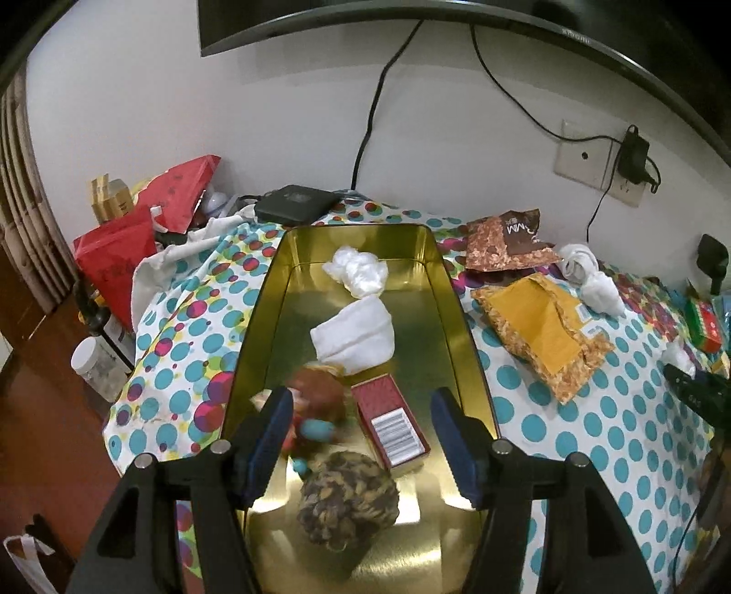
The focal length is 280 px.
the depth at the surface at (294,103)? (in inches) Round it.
Around 14 inches

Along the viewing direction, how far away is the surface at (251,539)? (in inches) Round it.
Around 5 inches

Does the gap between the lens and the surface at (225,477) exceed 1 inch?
Yes

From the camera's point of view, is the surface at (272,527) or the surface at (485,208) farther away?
The surface at (485,208)

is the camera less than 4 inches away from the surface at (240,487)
Yes

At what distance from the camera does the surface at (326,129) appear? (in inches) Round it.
Around 15 inches

